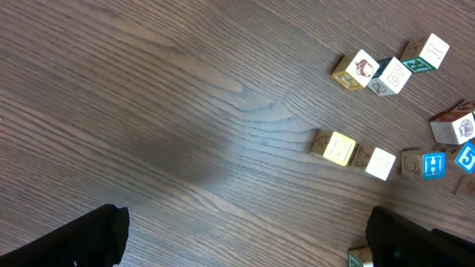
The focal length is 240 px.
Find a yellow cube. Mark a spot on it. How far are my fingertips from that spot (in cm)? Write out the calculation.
Where the fingertips would meet: pixel (236, 220), depth: about 9.5 cm
Yellow cube: pixel (334, 145), depth: about 26.0 cm
Ahead = object depth - fingertip depth = 26.0 - 9.5 = 16.5 cm
Right of the fingertips: about 10.4 cm
Down from the fingertips: about -2.2 cm
Total distance = sqrt(ahead^2 + right^2 + down^2) = sqrt(16.5^2 + 10.4^2 + (-2.2)^2) = 19.6 cm
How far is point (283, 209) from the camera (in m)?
0.289
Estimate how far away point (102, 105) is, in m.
0.246
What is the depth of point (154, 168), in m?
0.259
